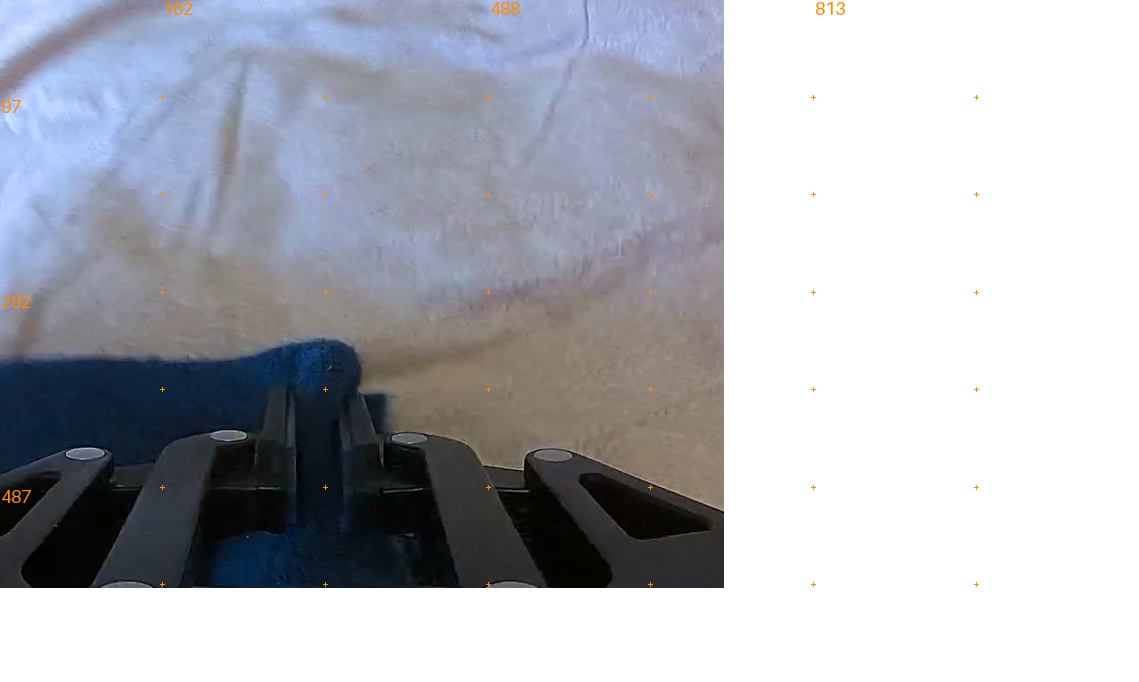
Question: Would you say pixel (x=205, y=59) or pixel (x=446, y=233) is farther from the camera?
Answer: pixel (x=205, y=59)

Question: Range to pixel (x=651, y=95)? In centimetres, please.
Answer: 24.3

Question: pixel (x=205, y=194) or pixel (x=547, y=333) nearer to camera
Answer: pixel (x=547, y=333)

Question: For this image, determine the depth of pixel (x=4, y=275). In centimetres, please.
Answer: 23.7

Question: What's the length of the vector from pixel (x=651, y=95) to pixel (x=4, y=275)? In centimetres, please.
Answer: 27.6

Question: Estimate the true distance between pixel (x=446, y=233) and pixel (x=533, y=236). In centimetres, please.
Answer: 3.0

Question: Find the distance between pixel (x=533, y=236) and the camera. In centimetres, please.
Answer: 21.8

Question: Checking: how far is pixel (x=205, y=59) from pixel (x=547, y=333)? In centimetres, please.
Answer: 20.2

